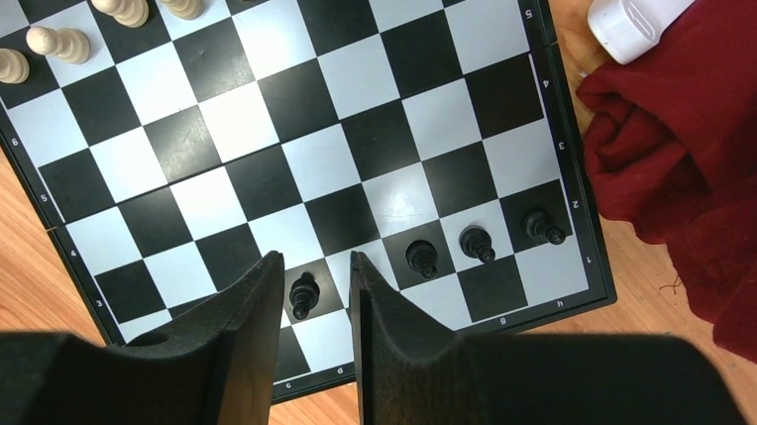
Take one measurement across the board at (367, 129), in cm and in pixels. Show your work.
Real span ≈ 27.9 cm
Endpoints: (34, 207), (566, 83)
Apparent span = √((566 - 34)² + (207 - 83)²) = 546 px
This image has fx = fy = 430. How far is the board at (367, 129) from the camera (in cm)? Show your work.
Distance = focal length × real span / apparent span = 430 × 27.9 / 546 = 22.0 cm
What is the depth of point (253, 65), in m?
0.206
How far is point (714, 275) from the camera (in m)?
0.150
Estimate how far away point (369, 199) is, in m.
0.219
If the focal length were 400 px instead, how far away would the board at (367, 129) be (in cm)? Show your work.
Distance = focal length × real span / apparent span = 400 × 27.9 / 546 = 20.4 cm
